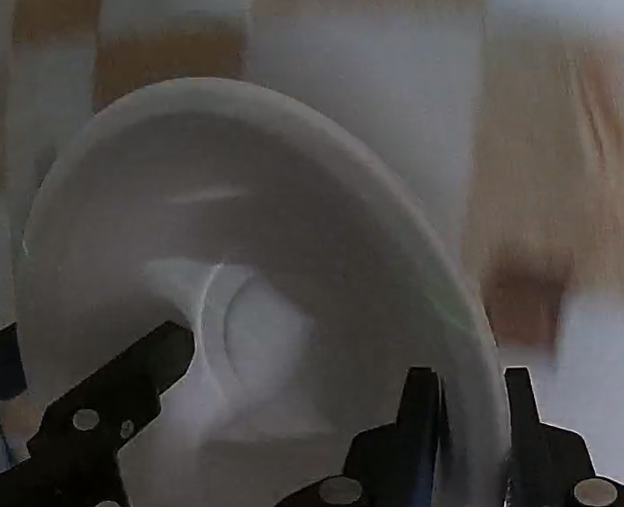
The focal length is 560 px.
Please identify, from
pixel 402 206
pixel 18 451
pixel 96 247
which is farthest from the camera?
pixel 18 451

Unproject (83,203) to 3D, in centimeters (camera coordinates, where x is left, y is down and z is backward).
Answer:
(5.7, -1.1, -12.7)

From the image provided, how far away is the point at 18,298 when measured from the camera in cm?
13.6

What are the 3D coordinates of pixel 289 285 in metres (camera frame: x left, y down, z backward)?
(0.006, 0.008, -0.145)

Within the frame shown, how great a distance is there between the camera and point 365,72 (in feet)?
0.409

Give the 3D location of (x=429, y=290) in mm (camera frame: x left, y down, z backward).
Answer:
(-20, 6, -93)

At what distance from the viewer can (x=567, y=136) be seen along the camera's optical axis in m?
0.105

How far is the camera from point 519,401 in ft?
0.325

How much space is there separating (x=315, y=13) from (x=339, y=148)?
5.3cm

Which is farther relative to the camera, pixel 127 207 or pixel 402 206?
pixel 127 207

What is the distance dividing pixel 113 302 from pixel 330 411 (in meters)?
0.067

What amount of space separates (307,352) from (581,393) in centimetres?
7.1

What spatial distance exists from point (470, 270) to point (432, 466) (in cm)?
4.8

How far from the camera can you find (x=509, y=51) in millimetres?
107

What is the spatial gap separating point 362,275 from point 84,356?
3.26 inches

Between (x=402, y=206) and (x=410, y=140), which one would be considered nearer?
(x=402, y=206)

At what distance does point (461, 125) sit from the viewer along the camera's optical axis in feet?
0.380

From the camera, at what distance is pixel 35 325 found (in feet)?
0.454

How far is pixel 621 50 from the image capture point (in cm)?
9.5

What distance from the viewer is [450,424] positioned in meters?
0.101

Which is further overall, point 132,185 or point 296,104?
point 132,185

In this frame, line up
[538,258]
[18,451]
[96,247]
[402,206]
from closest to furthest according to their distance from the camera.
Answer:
[402,206]
[538,258]
[96,247]
[18,451]

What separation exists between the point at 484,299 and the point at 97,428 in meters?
0.093
